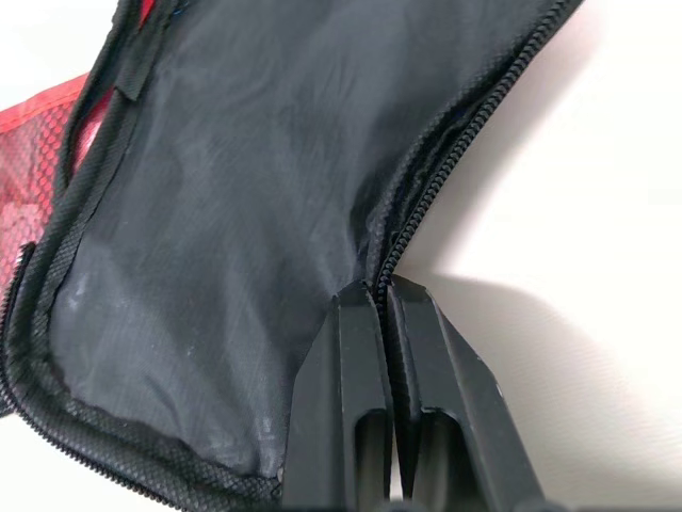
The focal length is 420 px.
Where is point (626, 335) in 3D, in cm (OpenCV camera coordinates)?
(5.7, 1.6, 8.2)

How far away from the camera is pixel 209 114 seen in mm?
129

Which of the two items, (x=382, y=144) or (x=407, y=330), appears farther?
(x=382, y=144)

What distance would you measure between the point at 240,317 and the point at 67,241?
0.07 m

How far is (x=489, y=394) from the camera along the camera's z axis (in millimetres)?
62

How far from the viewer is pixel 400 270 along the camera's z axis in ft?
0.32

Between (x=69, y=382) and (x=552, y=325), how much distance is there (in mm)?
119

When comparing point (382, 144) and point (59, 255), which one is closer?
point (382, 144)

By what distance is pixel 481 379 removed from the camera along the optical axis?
2.52 inches

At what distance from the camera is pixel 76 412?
10.5 cm

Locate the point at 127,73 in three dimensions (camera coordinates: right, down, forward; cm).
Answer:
(-7.2, -6.3, 14.5)

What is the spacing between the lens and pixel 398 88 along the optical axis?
99 millimetres

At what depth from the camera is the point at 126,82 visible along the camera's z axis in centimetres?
14.4

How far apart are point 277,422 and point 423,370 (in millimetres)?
40

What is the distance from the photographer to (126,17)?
0.15 m

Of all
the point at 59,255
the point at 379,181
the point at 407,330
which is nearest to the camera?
the point at 407,330

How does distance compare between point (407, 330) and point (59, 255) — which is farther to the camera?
point (59, 255)

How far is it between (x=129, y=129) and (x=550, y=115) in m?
0.13

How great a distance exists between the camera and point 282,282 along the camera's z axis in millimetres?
101

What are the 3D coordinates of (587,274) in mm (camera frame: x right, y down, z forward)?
(53, 4, 87)

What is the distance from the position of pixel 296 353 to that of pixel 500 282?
0.05 metres

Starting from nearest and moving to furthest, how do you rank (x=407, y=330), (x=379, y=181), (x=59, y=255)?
(x=407, y=330) < (x=379, y=181) < (x=59, y=255)

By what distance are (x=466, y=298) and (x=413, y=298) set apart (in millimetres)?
24
